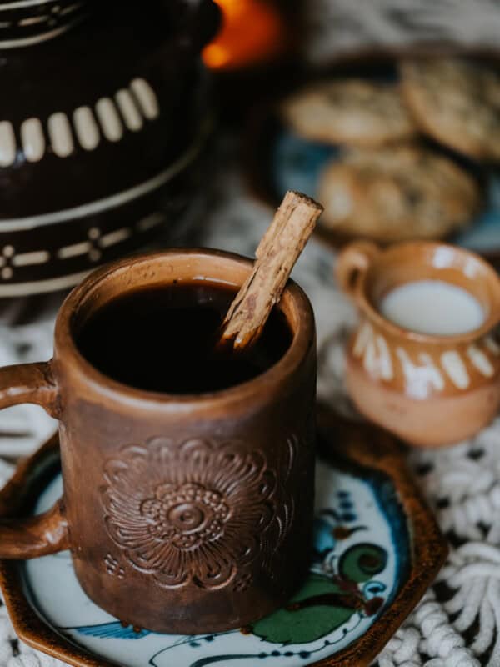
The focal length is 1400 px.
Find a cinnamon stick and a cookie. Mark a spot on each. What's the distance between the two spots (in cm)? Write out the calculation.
Cinnamon stick: pixel (270, 271), depth ≈ 46.0 cm
Cookie: pixel (397, 193), depth ≈ 69.4 cm
Offset in the image plane ≈ 8.2 cm
Depth offset = 69.4 − 46.0 = 23.4 cm
Total distance = √(offset in the image plane² + depth offset²) = √(8.2² + 23.4²) = 24.8 cm
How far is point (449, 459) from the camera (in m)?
0.583
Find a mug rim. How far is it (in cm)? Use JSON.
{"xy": [179, 400], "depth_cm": 42.2}
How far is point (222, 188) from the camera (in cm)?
74.3
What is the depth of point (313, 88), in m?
0.776
